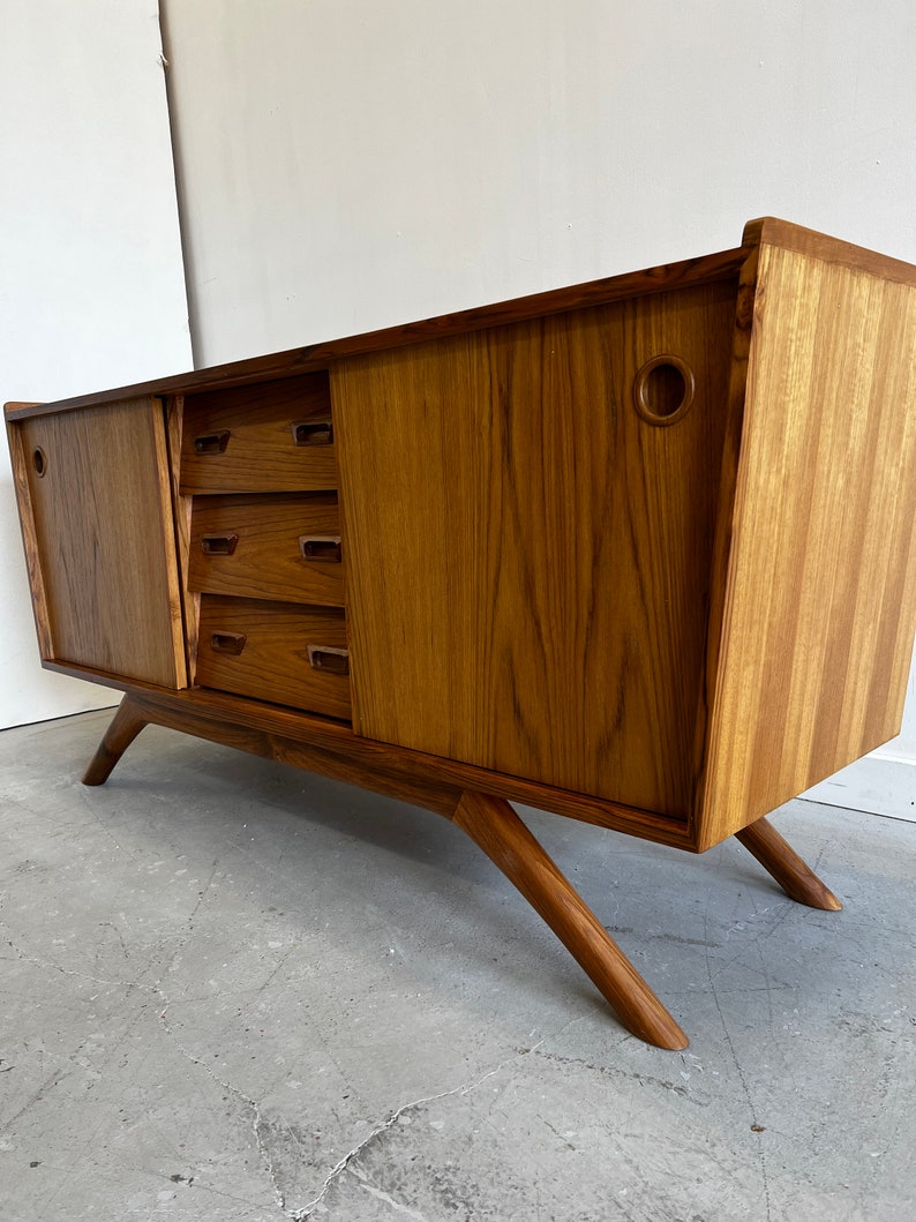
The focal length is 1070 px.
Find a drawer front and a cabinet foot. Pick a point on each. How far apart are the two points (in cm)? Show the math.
Drawer front: at (268, 547), depth: about 142.6 cm
Cabinet foot: at (567, 915), depth: about 114.6 cm
Difference in the image plane: about 55.2 cm
Depth difference = 142.6 - 114.6 = 28.0 cm
Distance = sqrt(difference in the image plane^2 + depth difference^2) = sqrt(55.2^2 + 28.0^2) = 61.9 cm
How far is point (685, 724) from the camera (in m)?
0.999
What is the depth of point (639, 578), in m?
1.009
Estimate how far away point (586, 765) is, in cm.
108.2
